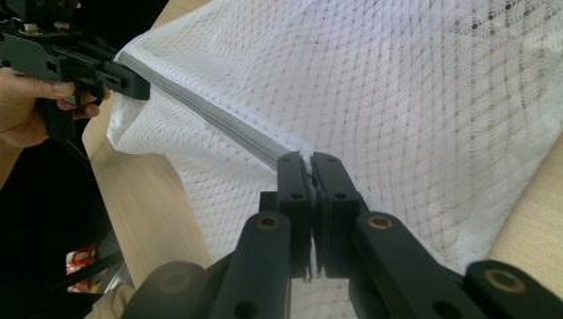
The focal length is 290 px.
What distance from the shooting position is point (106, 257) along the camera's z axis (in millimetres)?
1407

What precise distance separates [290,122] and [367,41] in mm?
69

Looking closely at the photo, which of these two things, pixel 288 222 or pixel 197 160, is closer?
pixel 288 222

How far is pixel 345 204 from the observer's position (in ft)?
0.245

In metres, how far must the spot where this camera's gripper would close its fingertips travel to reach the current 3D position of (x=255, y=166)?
0.062

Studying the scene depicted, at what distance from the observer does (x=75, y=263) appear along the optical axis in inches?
58.80

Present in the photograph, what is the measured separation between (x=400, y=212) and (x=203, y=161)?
0.126 m

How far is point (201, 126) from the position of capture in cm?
18.5

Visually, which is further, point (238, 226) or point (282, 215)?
point (238, 226)

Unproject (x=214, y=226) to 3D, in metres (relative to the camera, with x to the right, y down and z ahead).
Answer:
(-0.044, 0.044, 0.189)

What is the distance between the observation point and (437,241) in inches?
5.35

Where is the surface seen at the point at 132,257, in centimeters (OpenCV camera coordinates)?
(-14.5, 9.5, 27.9)

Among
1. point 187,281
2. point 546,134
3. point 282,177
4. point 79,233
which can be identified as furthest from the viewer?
point 79,233

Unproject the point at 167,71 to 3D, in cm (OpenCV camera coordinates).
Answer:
(-7.6, -5.9, 19.3)

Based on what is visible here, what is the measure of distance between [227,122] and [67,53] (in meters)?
0.130

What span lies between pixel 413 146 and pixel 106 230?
1.586 m

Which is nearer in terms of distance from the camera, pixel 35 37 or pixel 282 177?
pixel 282 177

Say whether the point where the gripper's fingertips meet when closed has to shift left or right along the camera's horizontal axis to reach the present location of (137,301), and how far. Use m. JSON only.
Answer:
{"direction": "left", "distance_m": 0.033}

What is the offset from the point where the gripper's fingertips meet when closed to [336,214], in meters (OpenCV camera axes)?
(0.006, 0.008, -0.037)

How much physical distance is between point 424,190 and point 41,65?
254 millimetres

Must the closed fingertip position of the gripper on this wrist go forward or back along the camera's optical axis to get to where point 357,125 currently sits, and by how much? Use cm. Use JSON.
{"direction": "forward", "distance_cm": 5.5}

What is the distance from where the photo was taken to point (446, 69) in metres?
0.146

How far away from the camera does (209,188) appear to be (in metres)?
0.198

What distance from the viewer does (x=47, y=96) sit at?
21.4 cm

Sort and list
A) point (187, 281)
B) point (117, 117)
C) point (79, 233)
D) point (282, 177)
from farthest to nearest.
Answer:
point (79, 233) → point (117, 117) → point (282, 177) → point (187, 281)

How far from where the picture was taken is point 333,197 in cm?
7.6

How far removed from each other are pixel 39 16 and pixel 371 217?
26.4cm
